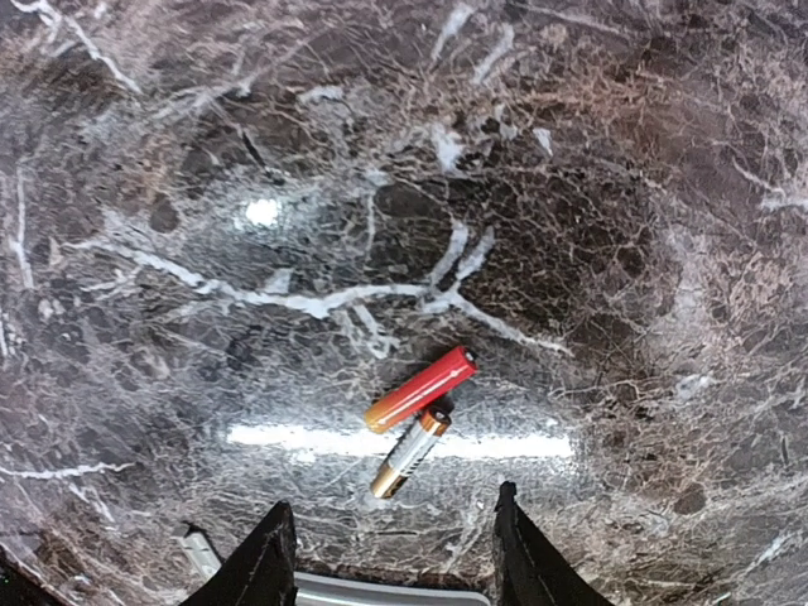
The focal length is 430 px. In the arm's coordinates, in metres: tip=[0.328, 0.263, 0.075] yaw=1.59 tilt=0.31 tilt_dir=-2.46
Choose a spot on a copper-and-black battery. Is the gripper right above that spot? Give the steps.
Copper-and-black battery: at (431, 426)
Spot straight below the gripper: (424, 426)
Error right in the picture ≈ 0.002 m
Error up in the picture ≈ 0.000 m
Picture right, in the arm's axes = (cos(yaw), sin(yaw)) = (cos(1.59), sin(1.59)) = (-0.019, 1.000)
Picture up, in the arm's axes = (-sin(yaw), cos(yaw)) = (-1.000, -0.019)
Move = error right × picture right + error up × picture up = 0.002 × (-0.019, 1.000) + 0.000 × (-1.000, -0.019) = (0.000, 0.002) m
Goal = tip + move = (0.328, 0.263) + (0.000, 0.002) = (0.328, 0.265) m
Distance to move = √(0.000² + 0.002²) = 0.002 m
Lined up (within 0.02 m)? 0.002 < 0.02, so yes
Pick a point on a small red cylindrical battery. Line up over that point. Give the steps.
Small red cylindrical battery: at (456, 366)
Spot straight below the gripper: (424, 426)
Error right in the picture ≈ 0.009 m
Error up in the picture ≈ 0.023 m
Picture right, in the arm's axes = (cos(yaw), sin(yaw)) = (cos(1.59), sin(1.59)) = (-0.019, 1.000)
Picture up, in the arm's axes = (-sin(yaw), cos(yaw)) = (-1.000, -0.019)
Move = error right × picture right + error up × picture up = 0.009 × (-0.019, 1.000) + 0.023 × (-1.000, -0.019) = (-0.023, 0.009) m
Goal = tip + move = (0.328, 0.263) + (-0.023, 0.009) = (0.305, 0.272) m
Distance to move = √((-0.023)² + 0.009²) = 0.025 m
Already lined up (within 0.02 m)? 0.025 ≥ 0.02, so no
